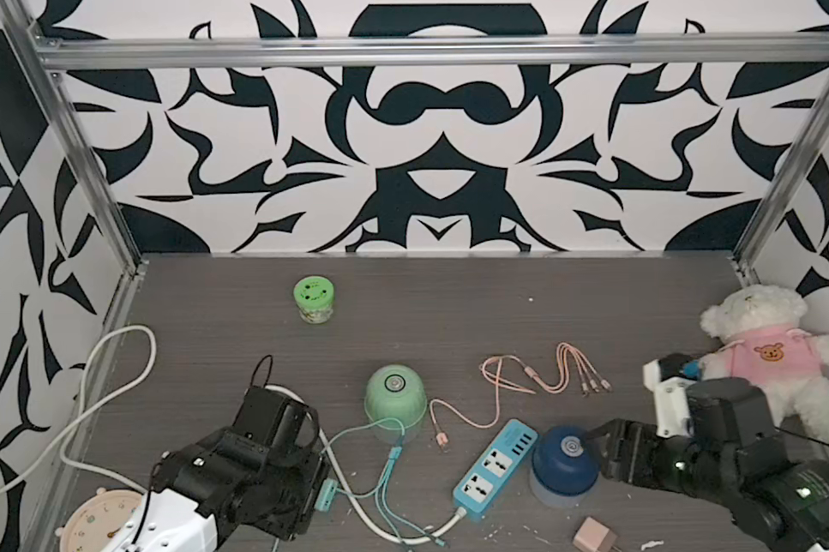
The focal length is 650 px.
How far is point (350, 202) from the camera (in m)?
1.168
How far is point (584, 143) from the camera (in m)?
1.089
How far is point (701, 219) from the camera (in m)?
1.215
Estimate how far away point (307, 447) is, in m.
0.696
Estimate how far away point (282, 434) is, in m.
0.642
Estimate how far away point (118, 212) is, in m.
1.171
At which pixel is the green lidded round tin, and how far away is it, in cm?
(315, 297), 109.9 cm
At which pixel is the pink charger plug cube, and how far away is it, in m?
(594, 538), 0.865 m
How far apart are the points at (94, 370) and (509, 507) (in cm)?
73.8
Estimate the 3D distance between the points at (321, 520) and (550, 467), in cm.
32.5
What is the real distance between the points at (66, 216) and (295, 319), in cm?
40.0
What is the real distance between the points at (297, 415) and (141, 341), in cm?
54.0
